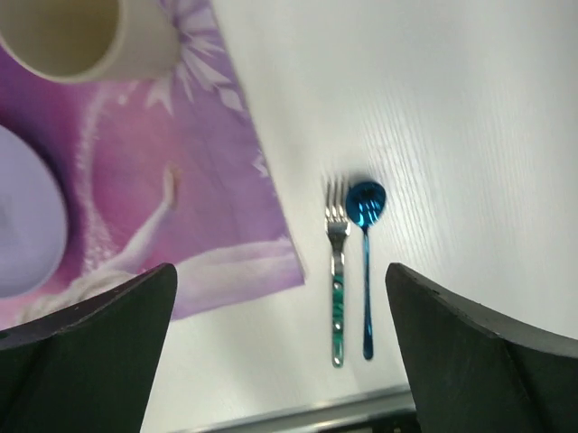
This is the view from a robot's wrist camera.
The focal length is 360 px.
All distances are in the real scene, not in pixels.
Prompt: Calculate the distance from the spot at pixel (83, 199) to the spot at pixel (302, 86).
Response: Estimated: 25.4cm.

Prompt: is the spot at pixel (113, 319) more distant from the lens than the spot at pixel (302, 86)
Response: nope

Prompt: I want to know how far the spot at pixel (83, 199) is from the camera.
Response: 37.0cm, roughly.

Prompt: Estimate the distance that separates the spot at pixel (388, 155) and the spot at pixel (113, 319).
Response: 29.9cm or so.

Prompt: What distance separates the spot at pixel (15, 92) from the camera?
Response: Looks like 34.5cm.

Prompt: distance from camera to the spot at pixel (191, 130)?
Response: 34.4cm, roughly.

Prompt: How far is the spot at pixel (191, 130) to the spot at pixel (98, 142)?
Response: Roughly 9.8cm.

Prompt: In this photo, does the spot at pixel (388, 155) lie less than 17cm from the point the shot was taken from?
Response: nope

